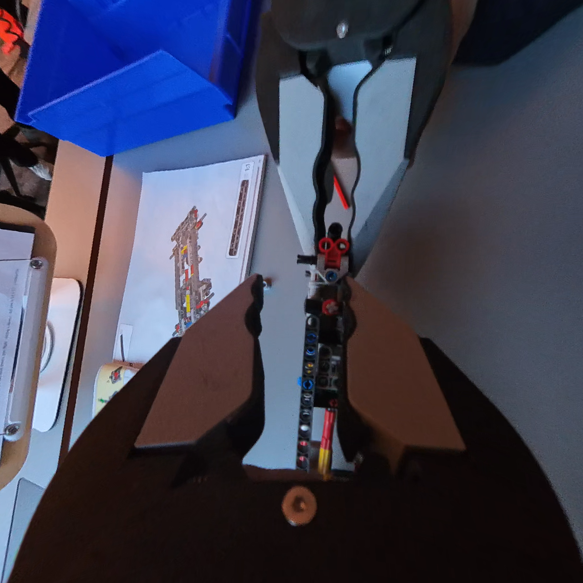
Query: Could you check which is nearer to the camera, the point at (359,101) or the point at (405,454)?
1) the point at (405,454)
2) the point at (359,101)
Result: 1
Query: I want the one farther from the camera, the point at (361,397) or the point at (559,123).
1) the point at (559,123)
2) the point at (361,397)
Result: 1
Query: Camera-wise, the point at (99,444) or the point at (158,117), which is closer?
1) the point at (99,444)
2) the point at (158,117)
Result: 1
